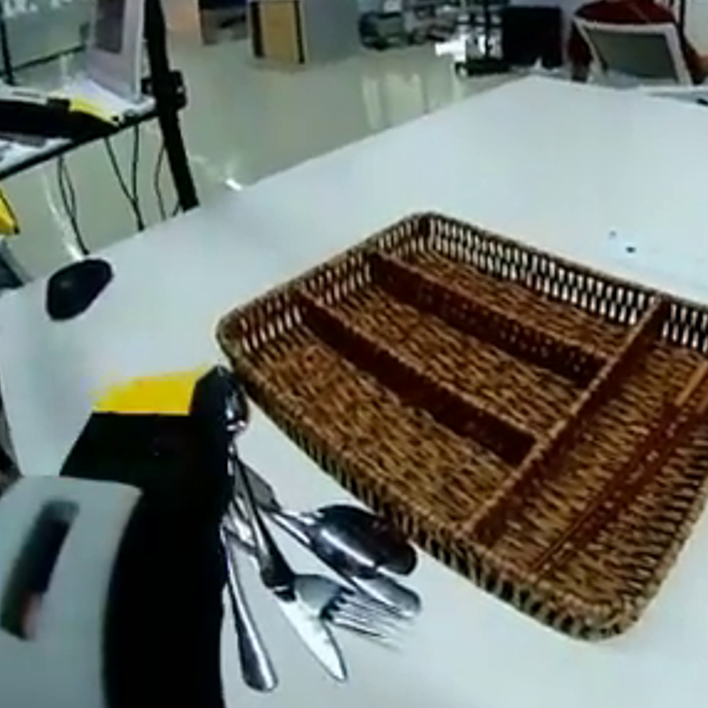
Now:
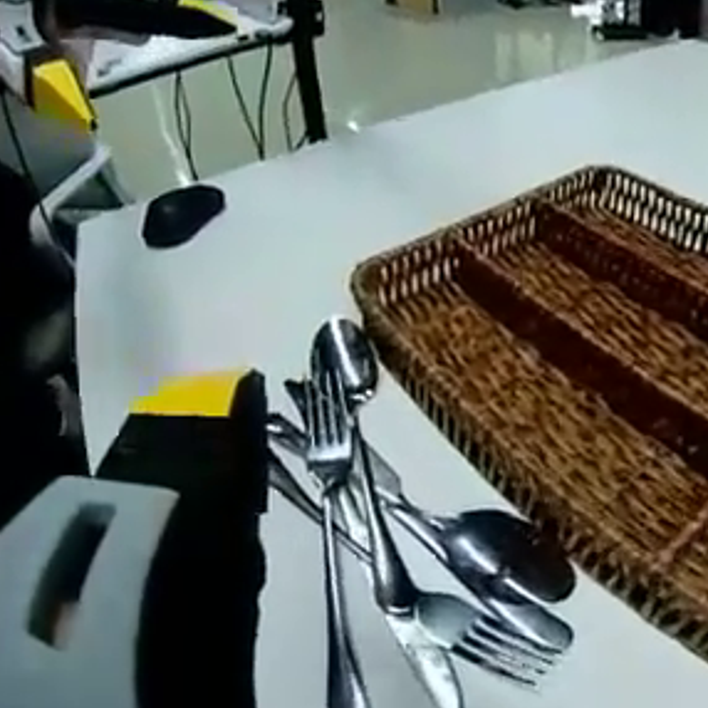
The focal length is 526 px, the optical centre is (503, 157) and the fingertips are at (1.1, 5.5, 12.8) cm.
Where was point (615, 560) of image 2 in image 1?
[443, 539]
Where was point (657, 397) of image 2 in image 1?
[464, 407]
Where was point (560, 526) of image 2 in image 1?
[398, 515]
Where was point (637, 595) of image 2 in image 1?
[462, 566]
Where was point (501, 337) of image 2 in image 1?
[344, 369]
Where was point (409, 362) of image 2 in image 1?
[265, 394]
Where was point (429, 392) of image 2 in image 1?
[286, 418]
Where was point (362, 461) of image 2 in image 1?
[241, 476]
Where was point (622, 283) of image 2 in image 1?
[444, 315]
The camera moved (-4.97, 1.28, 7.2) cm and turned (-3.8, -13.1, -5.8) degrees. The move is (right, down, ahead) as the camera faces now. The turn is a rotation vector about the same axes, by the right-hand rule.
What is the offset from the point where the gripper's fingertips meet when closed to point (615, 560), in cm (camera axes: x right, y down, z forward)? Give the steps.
Same point in image 1: (443, 539)
Lens distortion: too large to triangulate
Estimated depth ~ 16.6 cm
Right of the camera ~ 4.6 cm
Down from the camera ~ 16.7 cm
From the fingertips = (right, down, depth) - fingertips = (4.6, 16.7, 16.6) - (1.1, 5.5, 12.8) = (3.5, 11.2, 3.8) cm
Between the fingers? no
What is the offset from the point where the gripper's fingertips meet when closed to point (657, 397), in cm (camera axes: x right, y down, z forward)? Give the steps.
Same point in image 1: (464, 407)
Lens distortion: too large to triangulate
Estimated depth ~ 25.1 cm
Right of the camera ~ 8.2 cm
Down from the camera ~ 12.8 cm
From the fingertips = (right, down, depth) - fingertips = (8.2, 12.8, 25.1) - (1.1, 5.5, 12.8) = (7.1, 7.3, 12.3) cm
Between the fingers? no
